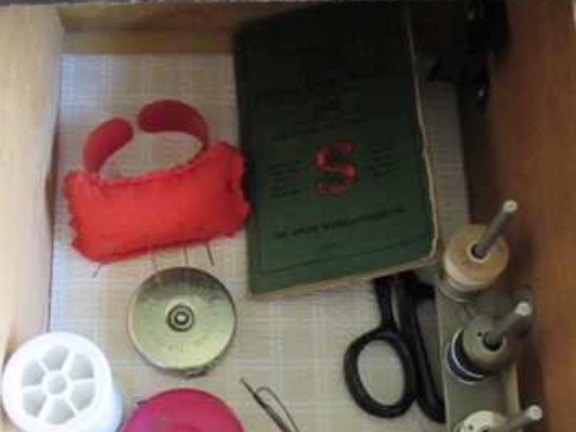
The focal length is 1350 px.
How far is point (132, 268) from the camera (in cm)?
87.8
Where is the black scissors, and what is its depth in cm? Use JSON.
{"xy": [401, 346], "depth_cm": 84.8}
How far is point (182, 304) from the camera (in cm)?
85.6
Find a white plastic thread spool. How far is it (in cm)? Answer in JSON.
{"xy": [65, 395], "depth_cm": 77.8}
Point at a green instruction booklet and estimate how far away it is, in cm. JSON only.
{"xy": [331, 148], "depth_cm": 87.1}
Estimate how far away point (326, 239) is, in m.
0.857
